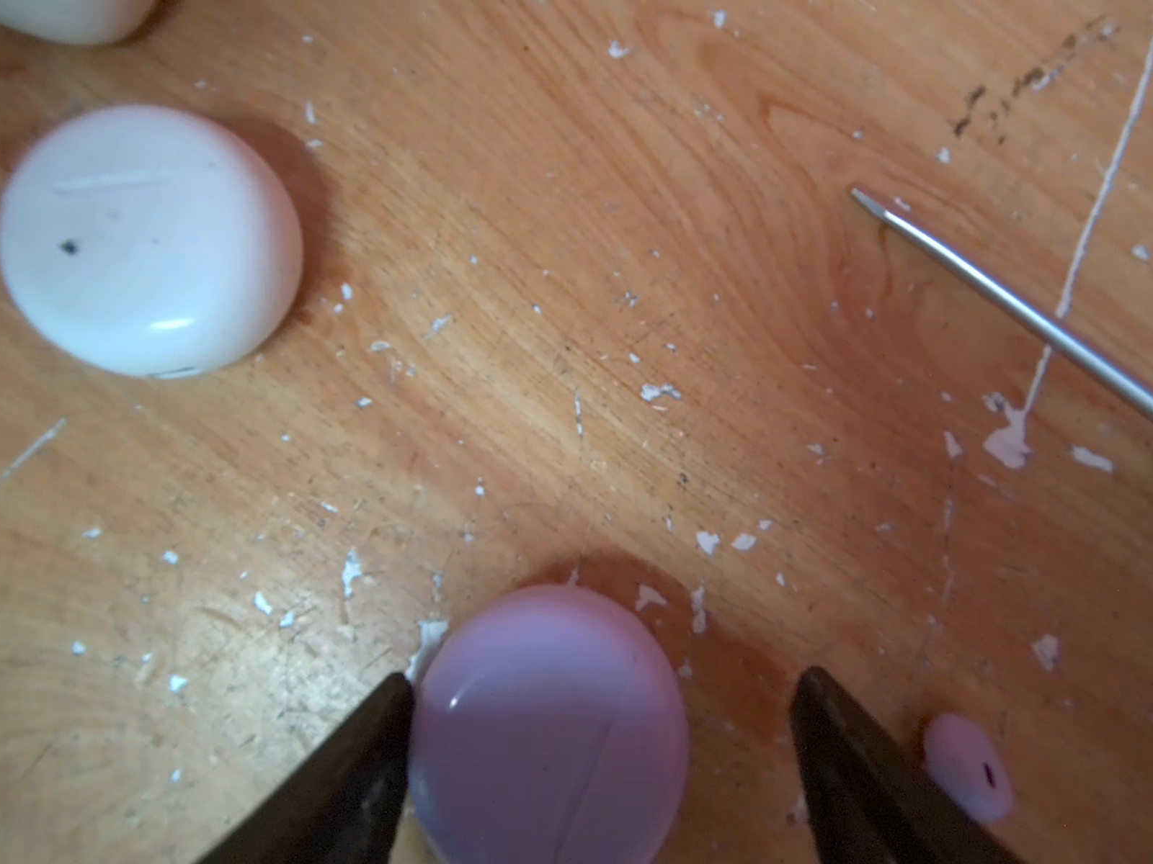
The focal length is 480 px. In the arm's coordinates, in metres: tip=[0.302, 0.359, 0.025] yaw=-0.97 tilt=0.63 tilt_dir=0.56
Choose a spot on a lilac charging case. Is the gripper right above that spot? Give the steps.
Lilac charging case: at (546, 726)
Going straight down, the gripper lands at: (602, 693)
Gap right in the picture ≈ -0.010 m
Gap up in the picture ≈ 0.000 m
Picture right, in the arm's axes = (cos(yaw), sin(yaw)) = (cos(-0.97), sin(-0.97)) = (0.565, -0.825)
Picture up, in the arm's axes = (-sin(yaw), cos(yaw)) = (0.825, 0.565)
Move = gap right × picture right + gap up × picture up = -0.010 × (0.565, -0.825) + 0.000 × (0.825, 0.565) = (-0.006, 0.008) m
Target = tip + move = (0.302, 0.359) + (-0.006, 0.008) = (0.296, 0.367) m
Distance to move = √((-0.006)² + 0.008²) = 0.010 m
Lined up (within 0.02 m)? 0.010 < 0.02, so yes
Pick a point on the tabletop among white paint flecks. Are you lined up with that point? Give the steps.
Tabletop among white paint flecks: at (1006, 444)
Going straight down, the gripper lands at: (602, 693)
Gap right in the picture ≈ 0.095 m
Gap up in the picture ≈ 0.047 m
Picture right, in the arm's axes = (cos(yaw), sin(yaw)) = (cos(-0.97), sin(-0.97)) = (0.565, -0.825)
Picture up, in the arm's axes = (-sin(yaw), cos(yaw)) = (0.825, 0.565)
Move = gap right × picture right + gap up × picture up = 0.095 × (0.565, -0.825) + 0.047 × (0.825, 0.565) = (0.092, -0.052) m
Target = tip + move = (0.302, 0.359) + (0.092, -0.052) = (0.394, 0.307) m
Distance to move = √(0.092² + (-0.052)²) = 0.106 m
Lined up (within 0.02 m)? 0.106 ≥ 0.02, so no
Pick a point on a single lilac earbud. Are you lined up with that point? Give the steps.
Single lilac earbud: at (969, 767)
Going straight down, the gripper lands at: (602, 693)
Gap right in the picture ≈ 0.072 m
Gap up in the picture ≈ -0.014 m
Picture right, in the arm's axes = (cos(yaw), sin(yaw)) = (cos(-0.97), sin(-0.97)) = (0.565, -0.825)
Picture up, in the arm's axes = (-sin(yaw), cos(yaw)) = (0.825, 0.565)
Move = gap right × picture right + gap up × picture up = 0.072 × (0.565, -0.825) + (-0.014) × (0.825, 0.565) = (0.029, -0.067) m
Target = tip + move = (0.302, 0.359) + (0.029, -0.067) = (0.331, 0.292) m
Distance to move = √(0.029² + (-0.067)²) = 0.073 m
Lined up (within 0.02 m)? 0.073 ≥ 0.02, so no
